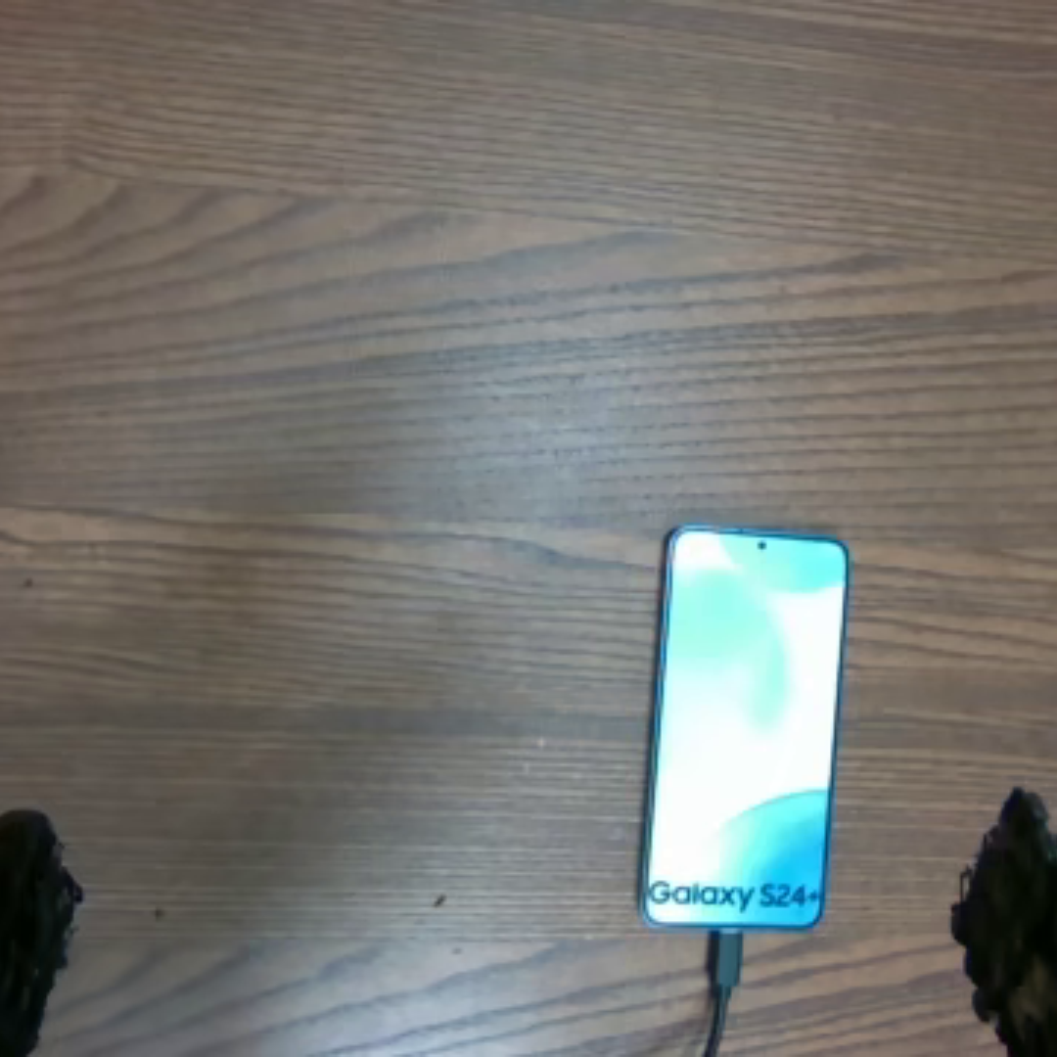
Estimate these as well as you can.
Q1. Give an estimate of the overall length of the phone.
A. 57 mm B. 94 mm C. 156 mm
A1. C

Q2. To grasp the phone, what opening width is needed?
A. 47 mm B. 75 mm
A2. B

